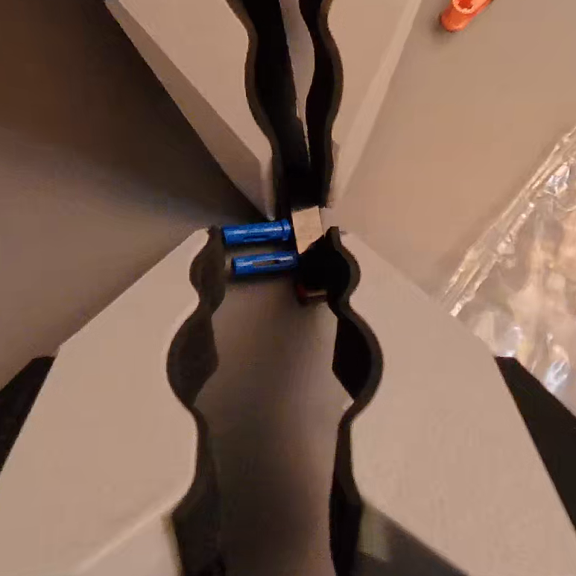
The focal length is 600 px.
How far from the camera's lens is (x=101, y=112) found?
6.19 inches

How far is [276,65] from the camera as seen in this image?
0.527ft

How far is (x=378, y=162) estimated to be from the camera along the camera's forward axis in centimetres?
16.5

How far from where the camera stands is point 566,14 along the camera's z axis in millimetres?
182

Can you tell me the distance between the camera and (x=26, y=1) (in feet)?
0.524

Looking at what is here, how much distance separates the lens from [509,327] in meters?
0.161
